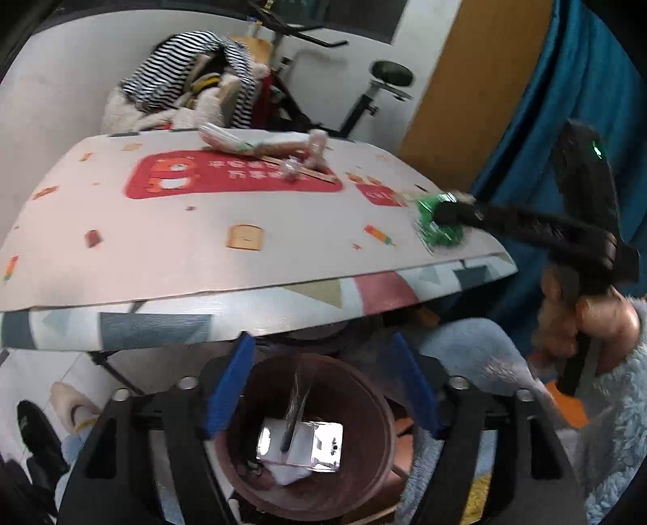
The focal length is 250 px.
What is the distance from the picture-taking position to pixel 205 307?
0.678 ft

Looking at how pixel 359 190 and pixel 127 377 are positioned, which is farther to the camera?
pixel 127 377

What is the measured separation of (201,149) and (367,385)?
1.740 ft

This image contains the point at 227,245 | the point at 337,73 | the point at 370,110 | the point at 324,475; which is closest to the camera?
the point at 227,245

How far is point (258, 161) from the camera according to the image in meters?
0.429

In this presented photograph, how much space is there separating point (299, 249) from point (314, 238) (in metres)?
0.030

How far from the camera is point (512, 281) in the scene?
45.4 cm

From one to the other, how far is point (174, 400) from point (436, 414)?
0.088m

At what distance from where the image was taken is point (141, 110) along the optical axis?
1.950 ft

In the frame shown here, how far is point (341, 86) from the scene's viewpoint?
44.31 inches

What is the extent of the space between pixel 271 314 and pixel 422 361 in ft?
0.527

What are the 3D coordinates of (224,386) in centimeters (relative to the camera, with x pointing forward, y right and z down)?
(7.9, -3.6, 4.3)

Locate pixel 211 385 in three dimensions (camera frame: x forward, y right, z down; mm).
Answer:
(76, -40, 42)

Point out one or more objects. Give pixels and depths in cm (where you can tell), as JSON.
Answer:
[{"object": "wrapped black spork", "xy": [293, 412], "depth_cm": 44.5}, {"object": "brown bin", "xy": [365, 390], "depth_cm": 35.7}, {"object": "blue curtain", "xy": [565, 101]}]

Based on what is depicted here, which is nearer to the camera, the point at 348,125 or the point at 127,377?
the point at 127,377

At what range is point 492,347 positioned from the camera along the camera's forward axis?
29.5cm

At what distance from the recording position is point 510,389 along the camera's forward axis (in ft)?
0.757

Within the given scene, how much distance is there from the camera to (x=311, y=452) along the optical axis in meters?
0.386
